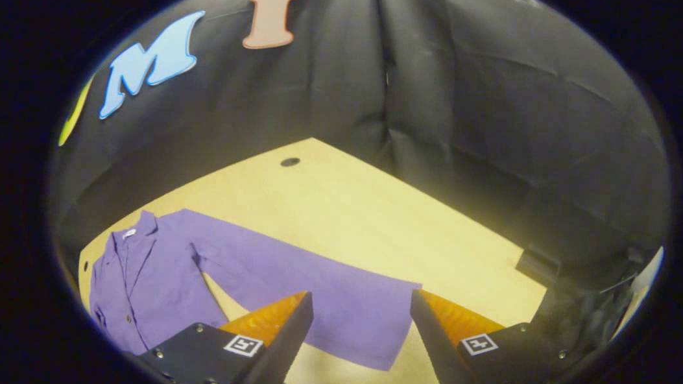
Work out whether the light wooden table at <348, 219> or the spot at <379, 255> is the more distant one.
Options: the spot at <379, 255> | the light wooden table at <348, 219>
the light wooden table at <348, 219>
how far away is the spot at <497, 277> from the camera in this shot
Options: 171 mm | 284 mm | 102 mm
171 mm
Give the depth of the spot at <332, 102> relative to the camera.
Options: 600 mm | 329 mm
600 mm
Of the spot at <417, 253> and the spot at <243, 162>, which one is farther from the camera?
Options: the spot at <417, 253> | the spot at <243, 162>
the spot at <243, 162>
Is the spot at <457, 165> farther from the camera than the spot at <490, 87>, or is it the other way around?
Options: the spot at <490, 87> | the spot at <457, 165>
the spot at <457, 165>
